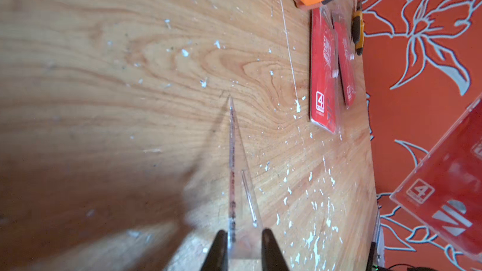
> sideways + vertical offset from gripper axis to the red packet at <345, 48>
198 millimetres right; 40 millimetres up
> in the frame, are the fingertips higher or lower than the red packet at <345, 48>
lower
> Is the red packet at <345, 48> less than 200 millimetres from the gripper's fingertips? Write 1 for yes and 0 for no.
0
